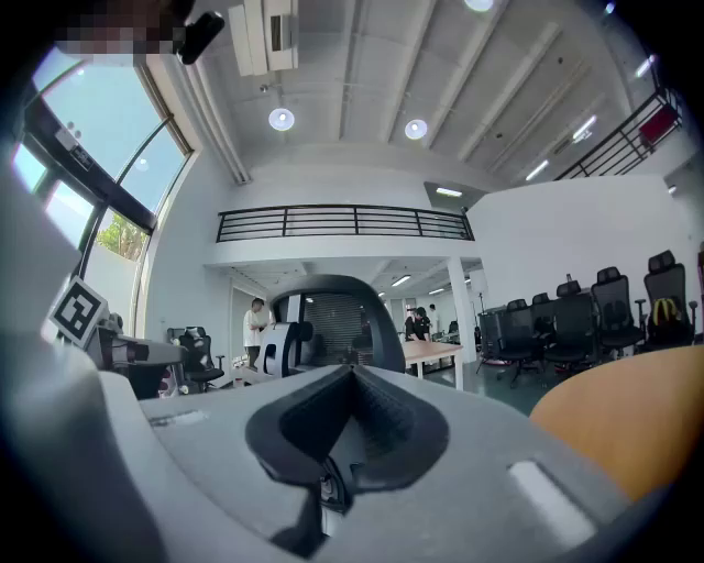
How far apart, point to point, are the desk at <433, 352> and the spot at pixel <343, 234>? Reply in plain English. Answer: Just about 2.60 meters.
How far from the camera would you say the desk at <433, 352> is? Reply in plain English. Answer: Approximately 1.41 meters.
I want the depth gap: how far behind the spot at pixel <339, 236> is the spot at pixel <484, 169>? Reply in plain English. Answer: 1.58 meters farther.
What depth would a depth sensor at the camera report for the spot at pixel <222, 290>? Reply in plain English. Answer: About 3.23 meters from the camera.
